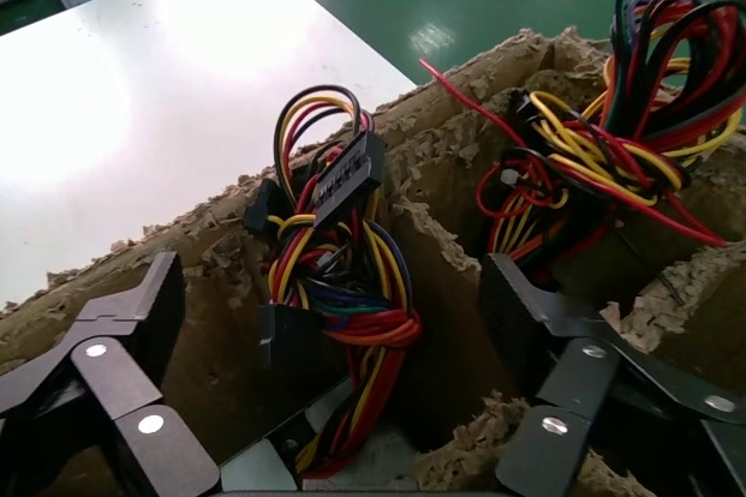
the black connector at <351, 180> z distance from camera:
0.162 meters
